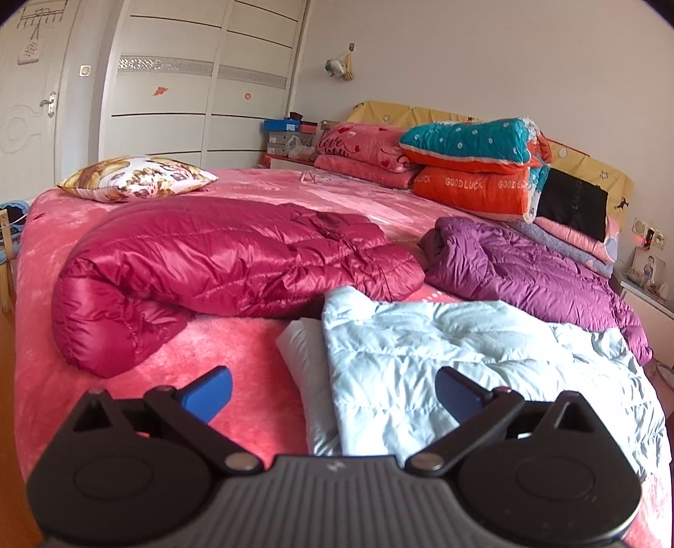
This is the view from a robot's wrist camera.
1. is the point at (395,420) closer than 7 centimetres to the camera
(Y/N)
N.
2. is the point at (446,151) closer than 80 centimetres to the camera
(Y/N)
N.
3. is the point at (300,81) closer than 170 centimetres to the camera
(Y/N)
N.
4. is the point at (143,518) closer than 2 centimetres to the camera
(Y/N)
N.
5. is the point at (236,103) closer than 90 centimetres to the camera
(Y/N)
N.
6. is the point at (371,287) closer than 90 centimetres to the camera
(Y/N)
Y.
